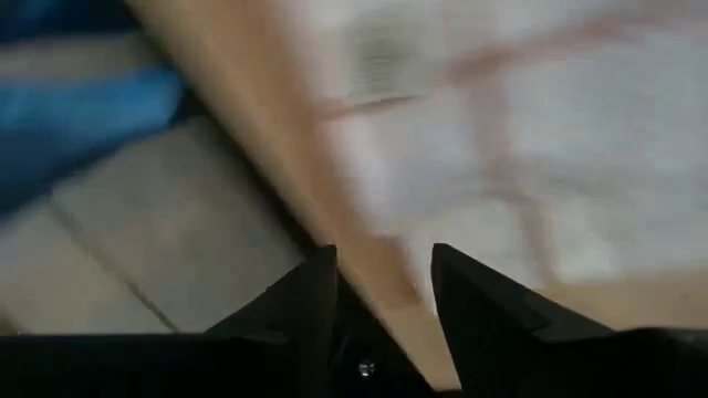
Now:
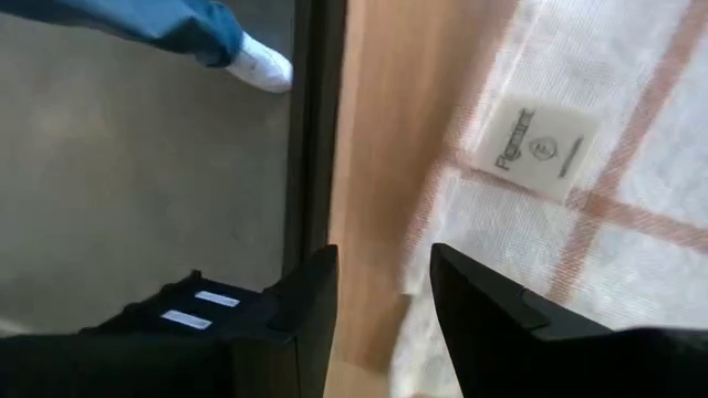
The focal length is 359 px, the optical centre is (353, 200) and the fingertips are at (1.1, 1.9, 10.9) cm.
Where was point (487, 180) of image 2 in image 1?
[385, 105]
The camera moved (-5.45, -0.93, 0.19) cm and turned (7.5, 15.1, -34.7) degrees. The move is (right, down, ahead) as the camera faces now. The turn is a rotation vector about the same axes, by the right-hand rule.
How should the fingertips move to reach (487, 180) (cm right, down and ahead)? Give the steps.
In image 1: (385, 105)
Lens distortion: small
With the camera's turn undone = (385, 105) rotated by (-7.5, -15.1, 34.7) degrees = (329, 158)
Shift in x = 329 - 487 = -158 px
Pixels from centre = 329 - 353 = -24 px
Depth = (focal length * move right - pixels from centre * move ahead) / shift = (359 * (-5.45) - (-24) * 0.19) / (-158) = (-1956.55 - (-4.56)) / (-158) = -1951.99 / (-158) = 12.4 cm
Right of the camera = (x - centre x) * depth / focal length = (487 - 353) * 12.4 / 359 = 4.6 cm
Down from the camera = (y - centre y) * depth / focal length = (180 - 200) * 12.4 / 359 = -0.7 cm
Offset = (right, down, depth) - fingertips = (4.6, -0.7, 12.4) - (1.1, 1.9, 10.9) = (3.5, -2.6, 1.5) cm
Would closing now pinch that exact spot? no
